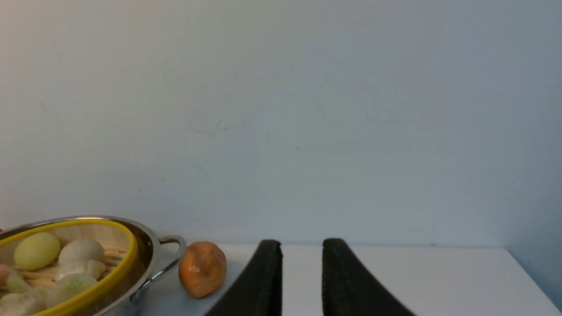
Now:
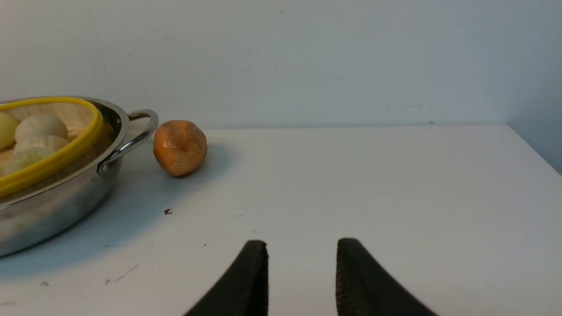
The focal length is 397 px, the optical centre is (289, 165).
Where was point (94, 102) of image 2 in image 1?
[129, 226]
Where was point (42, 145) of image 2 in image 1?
[82, 269]
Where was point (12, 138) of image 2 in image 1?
[54, 258]
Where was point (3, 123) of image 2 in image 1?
[48, 244]
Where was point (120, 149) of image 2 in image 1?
[152, 277]
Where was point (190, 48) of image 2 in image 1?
[216, 175]
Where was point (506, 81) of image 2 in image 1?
[499, 211]
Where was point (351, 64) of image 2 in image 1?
[358, 192]
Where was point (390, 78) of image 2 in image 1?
[393, 205]
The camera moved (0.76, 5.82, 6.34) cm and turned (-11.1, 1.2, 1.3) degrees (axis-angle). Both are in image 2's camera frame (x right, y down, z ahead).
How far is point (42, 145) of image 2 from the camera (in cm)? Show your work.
Same point in image 1: (82, 269)
Lens distortion: small
With the camera's turn undone = (82, 269) rotated by (11.1, -1.2, -1.3) degrees = (80, 195)
Parallax in y = 195 − 145 = 50 px
Pixels from centre = 195 − 165 = 30 px
Depth = (focal length × move down − pixels from centre × move ahead) / parallax = (397 × 5.82 − 30 × 6.34) / 50 = (2310.54 − 190.2) / 50 = 2120.34 / 50 = 42.4 cm
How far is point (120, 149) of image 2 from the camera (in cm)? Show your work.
Same point in image 1: (152, 277)
Lens distortion: small
With the camera's turn undone = (152, 277) rotated by (11.1, -1.2, -1.3) degrees = (149, 201)
Parallax in y = 201 − 149 = 52 px
Pixels from centre = 201 − 165 = 36 px
Depth = (focal length × move down − pixels from centre × move ahead) / parallax = (397 × 5.82 − 36 × 6.34) / 52 = (2310.54 − 228.24) / 52 = 2082.3 / 52 = 40.0 cm
